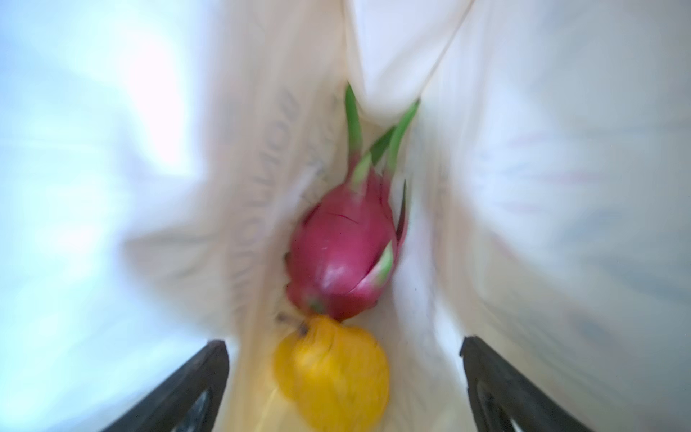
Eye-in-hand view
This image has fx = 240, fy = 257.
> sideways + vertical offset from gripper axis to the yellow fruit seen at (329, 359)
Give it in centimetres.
0.8 centimeters left and 4.5 centimeters down
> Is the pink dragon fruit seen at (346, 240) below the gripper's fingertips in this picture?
no
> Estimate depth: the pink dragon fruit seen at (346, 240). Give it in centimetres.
16.9 centimeters
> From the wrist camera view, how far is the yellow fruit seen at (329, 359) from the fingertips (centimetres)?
5.3 centimeters
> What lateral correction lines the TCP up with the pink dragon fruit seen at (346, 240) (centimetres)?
0.3 centimeters right
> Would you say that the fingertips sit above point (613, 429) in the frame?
yes
